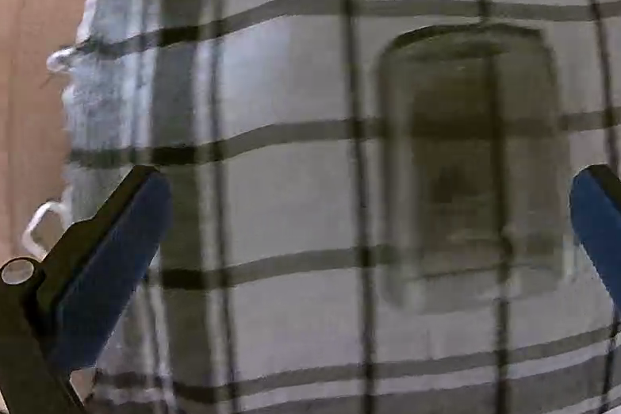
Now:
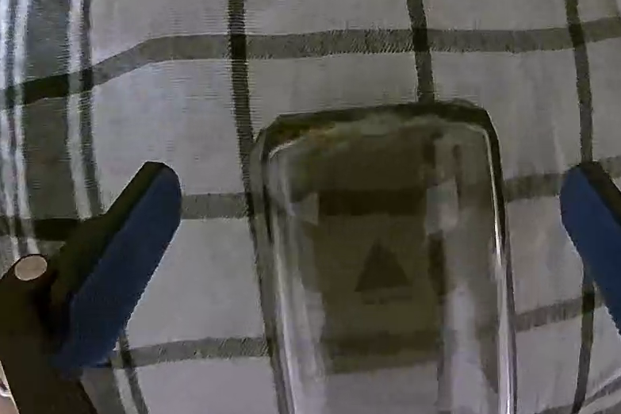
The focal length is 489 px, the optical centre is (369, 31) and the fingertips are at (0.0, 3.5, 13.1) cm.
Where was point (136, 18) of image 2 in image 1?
out of view
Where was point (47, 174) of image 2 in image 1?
[170, 108]
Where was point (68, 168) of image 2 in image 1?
[191, 103]
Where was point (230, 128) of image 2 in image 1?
[340, 69]
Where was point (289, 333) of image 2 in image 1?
[385, 238]
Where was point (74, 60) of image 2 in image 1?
[206, 14]
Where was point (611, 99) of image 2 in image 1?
out of view
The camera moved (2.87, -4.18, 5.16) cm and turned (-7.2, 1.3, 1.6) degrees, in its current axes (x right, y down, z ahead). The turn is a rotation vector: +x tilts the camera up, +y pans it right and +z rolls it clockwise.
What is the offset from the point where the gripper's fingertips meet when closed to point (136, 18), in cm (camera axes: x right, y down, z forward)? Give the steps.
Same point in image 1: out of view, so can't triangulate
Estimated depth: about 15.6 cm
Right of the camera: about -8.1 cm
Down from the camera: about -0.4 cm
Offset = (right, down, depth) - fingertips = (-8.1, -0.4, 15.6) - (0.0, 3.5, 13.1) = (-8.1, -3.9, 2.5) cm
Between the fingers? no
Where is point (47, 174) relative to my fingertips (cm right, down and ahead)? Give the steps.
Same point in image 1: (170, 108)
Lens distortion: too large to triangulate
Estimated depth: about 14.5 cm
Right of the camera: about -11.8 cm
Down from the camera: about 5.2 cm
Offset = (right, down, depth) - fingertips = (-11.8, 5.2, 14.5) - (0.0, 3.5, 13.1) = (-11.8, 1.7, 1.4) cm
Between the fingers? no
